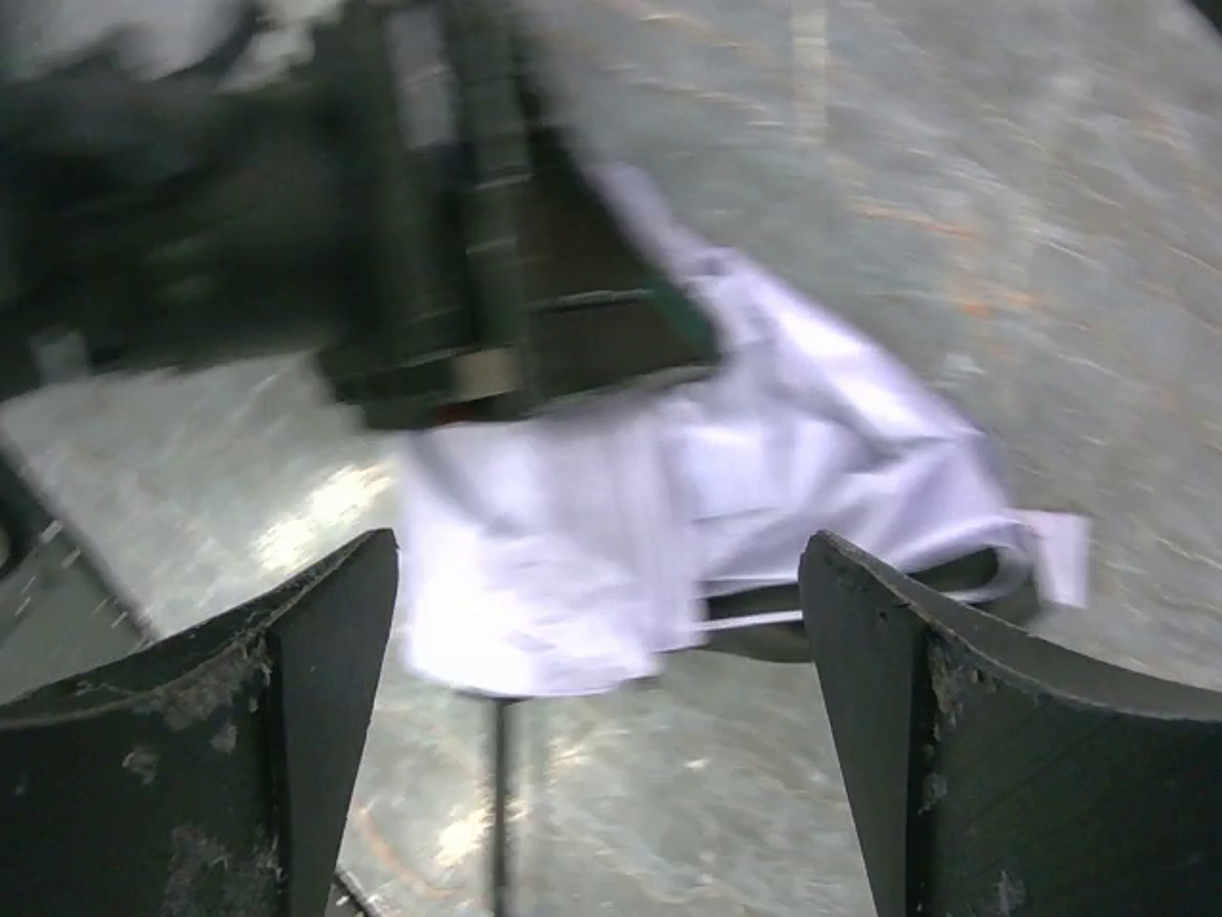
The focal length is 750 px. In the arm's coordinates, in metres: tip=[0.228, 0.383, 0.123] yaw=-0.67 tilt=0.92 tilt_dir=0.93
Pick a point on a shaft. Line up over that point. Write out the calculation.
Shaft: at (501, 805)
Where the gripper would land: (605, 535)
Gap right in the image ≈ -0.041 m
Gap up in the image ≈ -0.099 m
Image right, in the arm's axes = (cos(yaw), sin(yaw)) = (cos(-0.67), sin(-0.67)) = (0.784, -0.621)
Image up, in the arm's axes = (-sin(yaw), cos(yaw)) = (0.621, 0.784)
Move = gap right * image right + gap up * image up = -0.041 * (0.784, -0.621) + (-0.099) * (0.621, 0.784) = (-0.094, -0.052) m
Goal = tip + move = (0.228, 0.383) + (-0.094, -0.052) = (0.134, 0.331) m
Length of the move = sqrt((-0.094)^2 + (-0.052)^2) = 0.107 m
Lined up to begin with (within 0.02 m)? 0.107 >= 0.02, so no
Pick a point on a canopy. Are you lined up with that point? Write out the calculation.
Canopy: at (650, 497)
Where the gripper would land: (605, 535)
Gap right in the image ≈ 0.012 m
Gap up in the image ≈ 0.009 m
Image right, in the arm's axes = (cos(yaw), sin(yaw)) = (cos(-0.67), sin(-0.67)) = (0.784, -0.621)
Image up, in the arm's axes = (-sin(yaw), cos(yaw)) = (0.621, 0.784)
Move = gap right * image right + gap up * image up = 0.012 * (0.784, -0.621) + 0.009 * (0.621, 0.784) = (0.015, 0.000) m
Goal = tip + move = (0.228, 0.383) + (0.015, 0.000) = (0.243, 0.383) m
Length of the move = sqrt(0.015^2 + 0.000^2) = 0.015 m
Lined up (within 0.02 m)? 0.015 < 0.02, so yes
